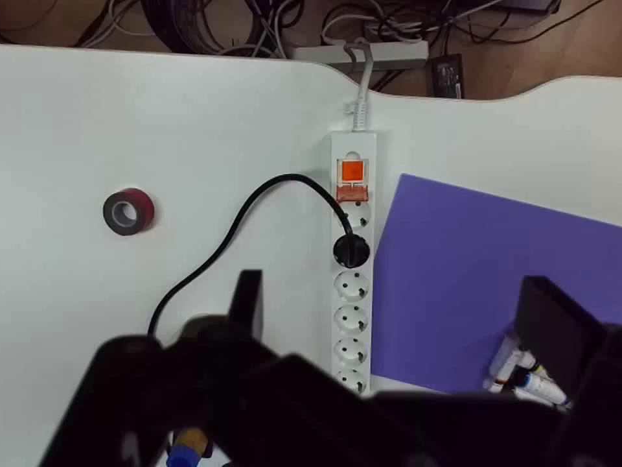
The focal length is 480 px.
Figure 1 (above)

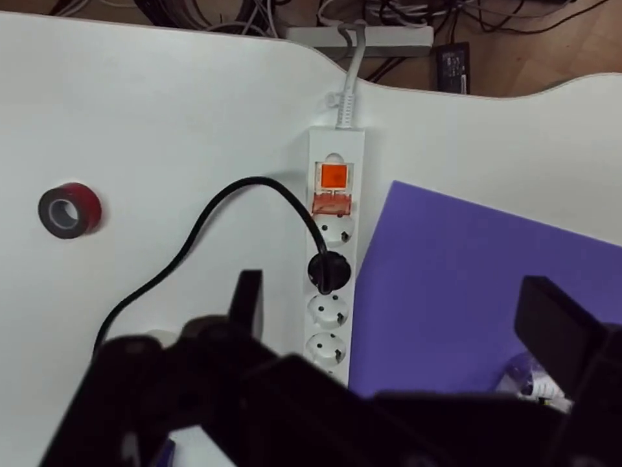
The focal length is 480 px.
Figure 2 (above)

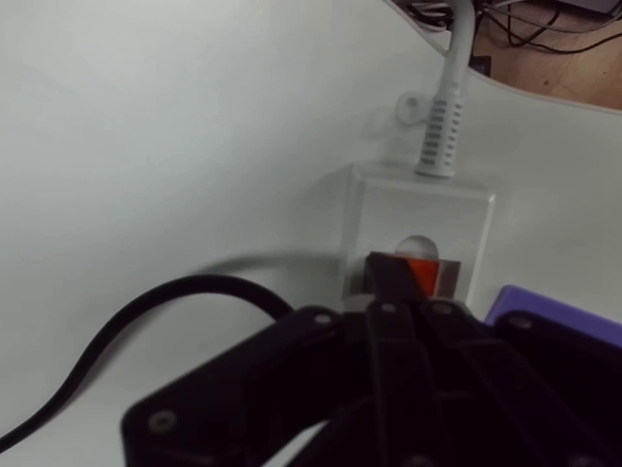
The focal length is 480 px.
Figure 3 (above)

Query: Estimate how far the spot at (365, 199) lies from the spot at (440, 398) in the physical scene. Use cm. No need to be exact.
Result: I get 9 cm.
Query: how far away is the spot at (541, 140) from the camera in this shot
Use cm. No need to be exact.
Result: The spot at (541, 140) sits about 20 cm away.
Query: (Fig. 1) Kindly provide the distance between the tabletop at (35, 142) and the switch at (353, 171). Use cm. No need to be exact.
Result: ~37 cm
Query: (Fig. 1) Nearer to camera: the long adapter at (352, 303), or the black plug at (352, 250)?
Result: the black plug
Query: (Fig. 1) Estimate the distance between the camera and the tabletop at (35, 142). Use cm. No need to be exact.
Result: 55 cm, roughly.
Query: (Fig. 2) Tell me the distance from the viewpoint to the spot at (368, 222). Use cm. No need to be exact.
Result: About 46 cm.
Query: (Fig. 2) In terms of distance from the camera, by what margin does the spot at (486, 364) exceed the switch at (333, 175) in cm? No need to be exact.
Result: The spot at (486, 364) sits 9 cm further back.
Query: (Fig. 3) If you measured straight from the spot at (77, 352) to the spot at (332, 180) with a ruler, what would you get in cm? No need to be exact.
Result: My estimate is 15 cm.
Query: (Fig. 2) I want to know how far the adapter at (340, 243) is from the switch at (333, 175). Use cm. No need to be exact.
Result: 6 cm or so.
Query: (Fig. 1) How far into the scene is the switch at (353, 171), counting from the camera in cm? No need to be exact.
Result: Looks like 49 cm.
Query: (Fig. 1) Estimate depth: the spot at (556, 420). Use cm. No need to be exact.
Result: Close to 9 cm.
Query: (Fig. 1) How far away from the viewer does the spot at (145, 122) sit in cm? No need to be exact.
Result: 53 cm.
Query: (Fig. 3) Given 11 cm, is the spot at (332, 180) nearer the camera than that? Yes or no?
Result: No.
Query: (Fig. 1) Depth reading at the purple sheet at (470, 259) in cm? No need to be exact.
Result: Estimated at 56 cm.
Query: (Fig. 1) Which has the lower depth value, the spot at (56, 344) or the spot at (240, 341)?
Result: The spot at (240, 341) is closer.
